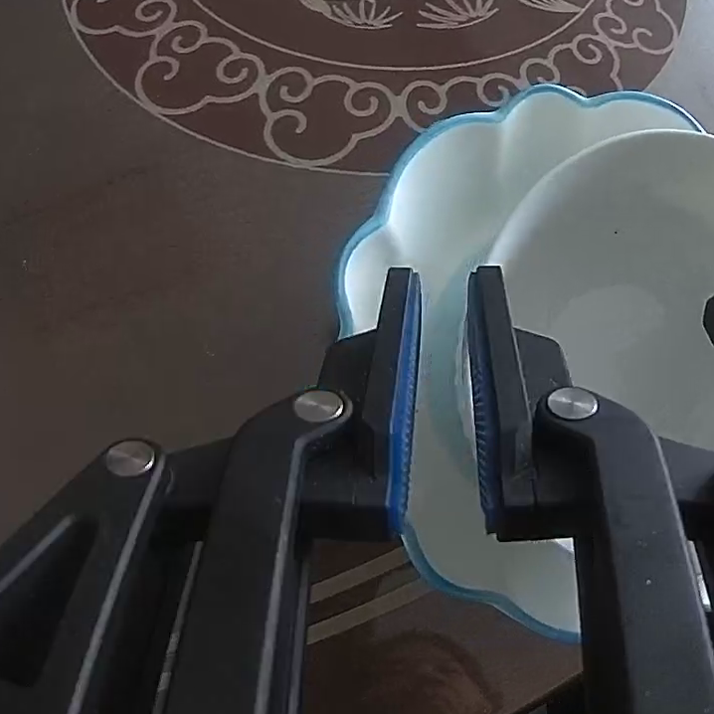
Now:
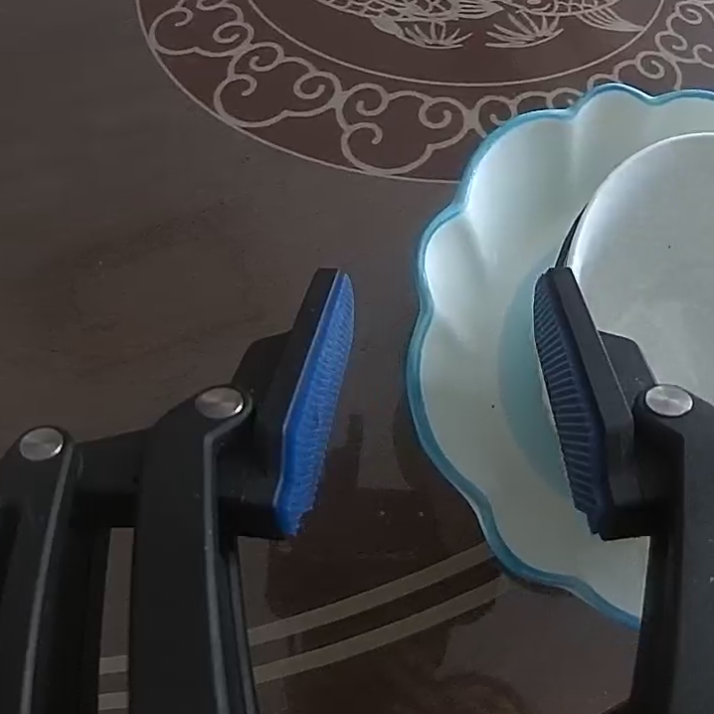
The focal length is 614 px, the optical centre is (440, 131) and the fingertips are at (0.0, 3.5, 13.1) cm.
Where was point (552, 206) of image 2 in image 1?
[479, 208]
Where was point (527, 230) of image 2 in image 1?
[453, 233]
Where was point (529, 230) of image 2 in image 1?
[455, 233]
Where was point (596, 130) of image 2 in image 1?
[527, 132]
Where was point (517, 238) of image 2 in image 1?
[442, 242]
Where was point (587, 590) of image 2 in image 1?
[509, 604]
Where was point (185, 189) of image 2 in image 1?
[106, 182]
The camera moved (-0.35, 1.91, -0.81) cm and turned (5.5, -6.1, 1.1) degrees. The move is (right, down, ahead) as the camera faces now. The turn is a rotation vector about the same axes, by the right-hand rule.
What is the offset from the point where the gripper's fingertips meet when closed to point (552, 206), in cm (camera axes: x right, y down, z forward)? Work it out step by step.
Same point in image 1: (479, 208)
Lens distortion: small
Without the rotation = (479, 208) rotated by (-5.5, 6.1, -1.1) degrees = (549, 269)
Shift in y = 269 - 206 = 63 px
Pixels from centre = 269 - 131 = 138 px
Depth = (focal length * move down - pixels from centre * move ahead) / shift = (614 * 1.91 - 138 * (-0.81)) / 63 = (1172.74 - (-111.78)) / 63 = 1284.52 / 63 = 20.4 cm
Right of the camera = (x - centre x) * depth / focal length = (552 - 440) * 20.4 / 614 = 3.7 cm
Down from the camera = (y - centre y) * depth / focal length = (206 - 131) * 20.4 / 614 = 2.5 cm
From the fingertips = (right, down, depth) - fingertips = (3.7, 2.5, 20.4) - (0.0, 3.5, 13.1) = (3.7, -1.0, 7.3) cm
If I closed now, would that point be between the fingertips? no
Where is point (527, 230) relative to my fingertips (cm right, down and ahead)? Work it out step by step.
Same point in image 1: (453, 233)
Lens distortion: small
Without the rotation = (453, 233) rotated by (-5.5, 6.1, -1.1) degrees = (522, 295)
Shift in y = 295 - 230 = 65 px
Pixels from centre = 295 - 131 = 164 px
Depth = (focal length * move down - pixels from centre * move ahead) / shift = (614 * 1.91 - 164 * (-0.81)) / 65 = (1172.74 - (-132.84)) / 65 = 1305.58 / 65 = 20.1 cm
Right of the camera = (x - centre x) * depth / focal length = (527 - 440) * 20.1 / 614 = 2.8 cm
Down from the camera = (y - centre y) * depth / focal length = (230 - 131) * 20.1 / 614 = 3.2 cm
From the fingertips = (right, down, depth) - fingertips = (2.8, 3.2, 20.1) - (0.0, 3.5, 13.1) = (2.8, -0.3, 7.0) cm
If I closed now, would that point be between the fingertips? no
